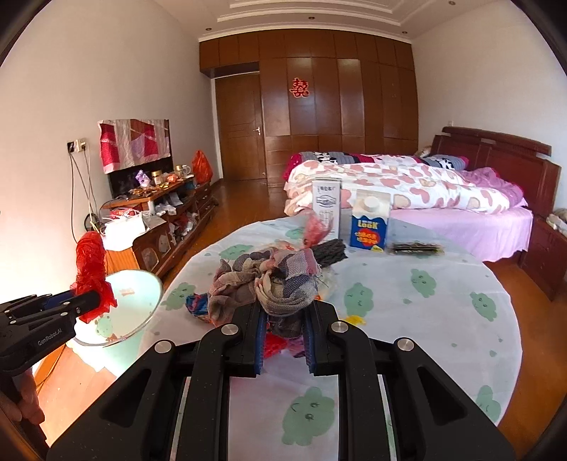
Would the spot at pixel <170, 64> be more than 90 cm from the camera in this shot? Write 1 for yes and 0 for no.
1
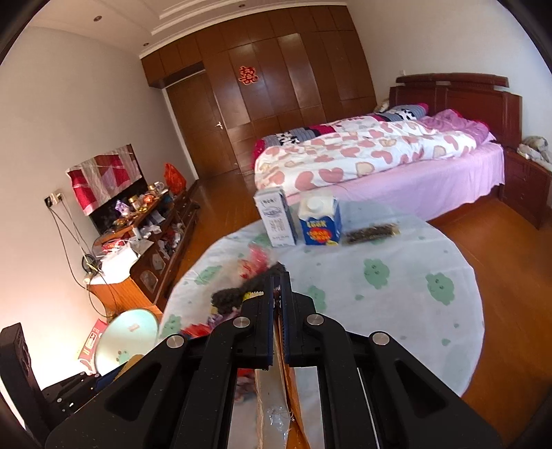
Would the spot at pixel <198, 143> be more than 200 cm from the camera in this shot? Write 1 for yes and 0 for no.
1
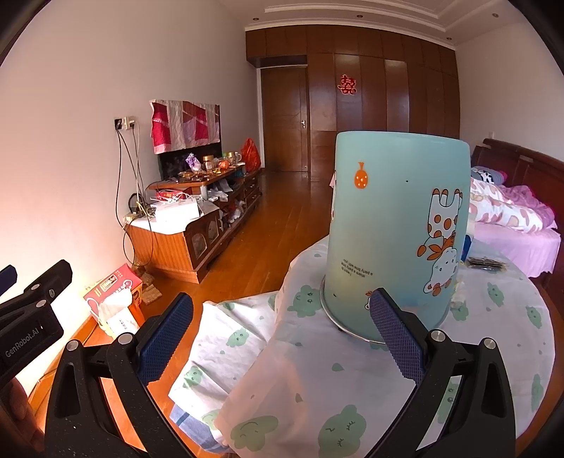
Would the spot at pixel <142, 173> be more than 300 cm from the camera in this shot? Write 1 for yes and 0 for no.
0
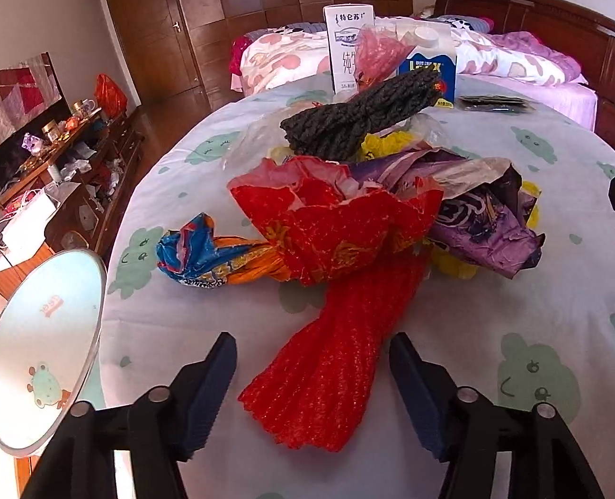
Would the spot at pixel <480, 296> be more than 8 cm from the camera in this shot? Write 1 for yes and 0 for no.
1
